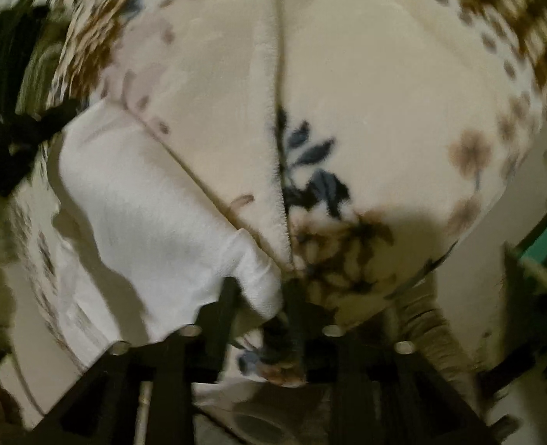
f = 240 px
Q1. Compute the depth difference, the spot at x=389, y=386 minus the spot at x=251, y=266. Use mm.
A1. -51 mm

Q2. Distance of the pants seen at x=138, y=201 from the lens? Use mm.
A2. 119 mm

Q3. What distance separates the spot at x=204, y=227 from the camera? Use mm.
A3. 114 mm

